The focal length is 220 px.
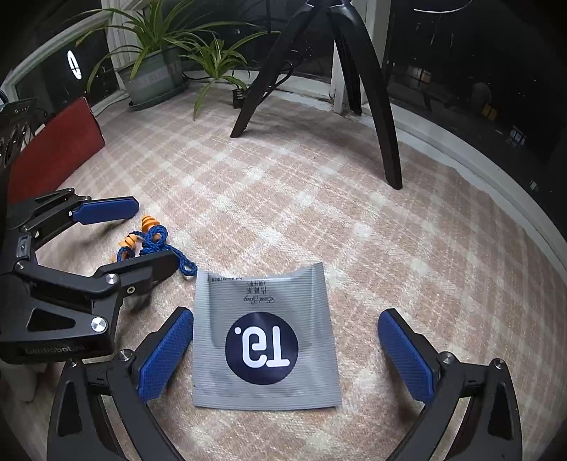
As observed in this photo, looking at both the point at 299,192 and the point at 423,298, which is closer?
the point at 423,298

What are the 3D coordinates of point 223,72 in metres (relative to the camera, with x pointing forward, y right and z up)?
(0.222, -0.083, 0.239)

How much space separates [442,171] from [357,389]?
226 millimetres

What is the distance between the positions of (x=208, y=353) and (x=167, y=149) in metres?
0.219

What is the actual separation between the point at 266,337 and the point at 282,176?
0.402 feet

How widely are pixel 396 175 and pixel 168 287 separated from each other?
189mm

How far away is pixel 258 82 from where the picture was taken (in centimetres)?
15.5

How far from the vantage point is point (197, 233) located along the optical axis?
0.141m

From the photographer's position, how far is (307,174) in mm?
172

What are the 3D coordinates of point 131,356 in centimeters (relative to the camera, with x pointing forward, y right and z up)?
(6.1, -5.9, -4.3)

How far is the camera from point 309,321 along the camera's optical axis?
107 millimetres

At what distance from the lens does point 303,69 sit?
10.52 inches

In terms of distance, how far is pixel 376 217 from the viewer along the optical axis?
0.148 m

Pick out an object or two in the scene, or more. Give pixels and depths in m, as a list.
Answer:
- sachet (264,340): 0.099 m

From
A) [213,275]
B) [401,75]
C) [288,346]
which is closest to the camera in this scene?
[288,346]

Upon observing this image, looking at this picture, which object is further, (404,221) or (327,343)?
(404,221)

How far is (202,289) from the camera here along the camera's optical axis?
117 millimetres

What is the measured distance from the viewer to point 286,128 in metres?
0.216
